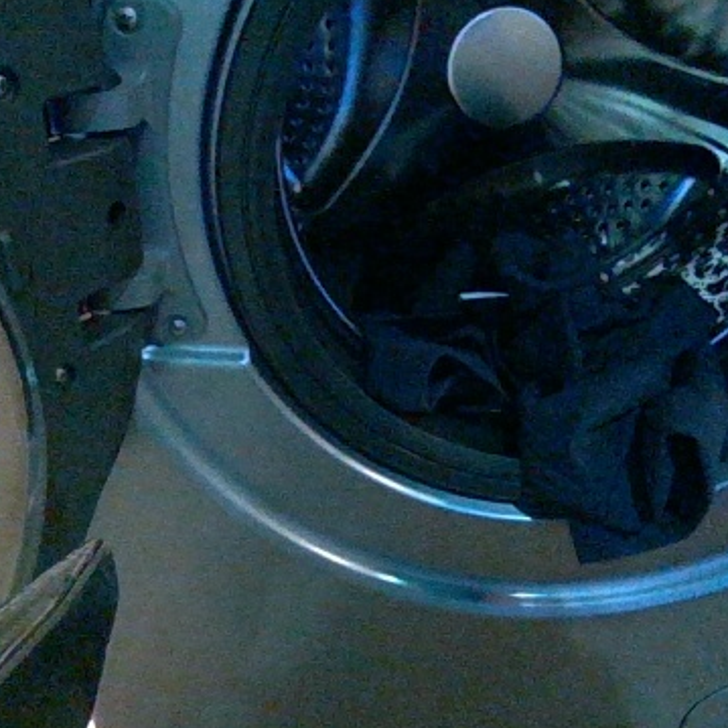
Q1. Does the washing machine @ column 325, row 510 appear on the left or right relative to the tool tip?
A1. Left.

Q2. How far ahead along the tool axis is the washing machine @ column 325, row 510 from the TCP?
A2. 31.1 cm.

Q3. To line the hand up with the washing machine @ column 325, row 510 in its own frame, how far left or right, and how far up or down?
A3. Left by 3.1 cm and down by 21.9 cm.

